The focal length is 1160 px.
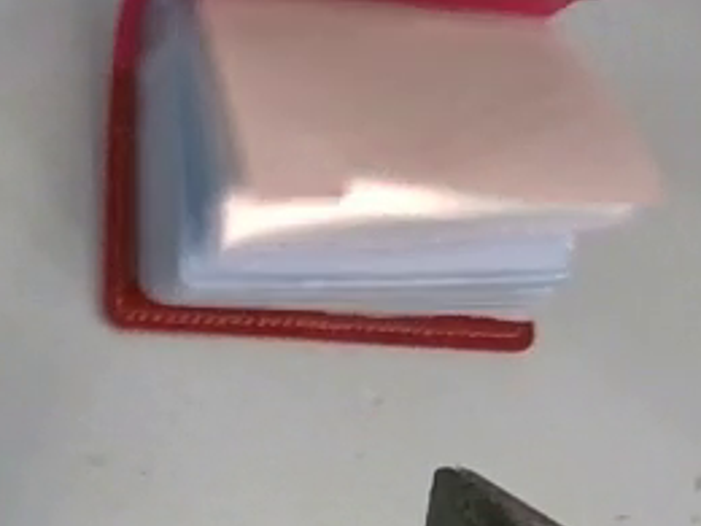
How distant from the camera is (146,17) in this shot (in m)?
0.268

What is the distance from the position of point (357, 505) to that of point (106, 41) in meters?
0.120

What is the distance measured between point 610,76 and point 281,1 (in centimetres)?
11.3

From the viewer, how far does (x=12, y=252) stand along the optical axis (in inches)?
9.46

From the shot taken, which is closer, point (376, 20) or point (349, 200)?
point (349, 200)

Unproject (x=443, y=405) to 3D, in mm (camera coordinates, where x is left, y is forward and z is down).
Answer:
(-20, 272, 33)

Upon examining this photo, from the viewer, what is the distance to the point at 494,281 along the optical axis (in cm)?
26.6

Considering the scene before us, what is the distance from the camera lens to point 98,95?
26.2 centimetres

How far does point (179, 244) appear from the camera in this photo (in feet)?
0.770

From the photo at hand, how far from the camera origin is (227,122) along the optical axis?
0.226m

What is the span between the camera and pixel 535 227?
24.9cm

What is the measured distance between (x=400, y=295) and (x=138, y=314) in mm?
58

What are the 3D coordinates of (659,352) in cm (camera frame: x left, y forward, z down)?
(-7.5, 30.4, 2.3)

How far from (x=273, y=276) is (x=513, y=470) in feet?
0.255

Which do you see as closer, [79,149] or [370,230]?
[370,230]

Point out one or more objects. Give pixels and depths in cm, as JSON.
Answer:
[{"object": "card holder", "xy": [408, 111], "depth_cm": 24.4}]

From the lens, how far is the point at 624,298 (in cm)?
30.5

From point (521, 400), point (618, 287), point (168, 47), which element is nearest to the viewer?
point (168, 47)
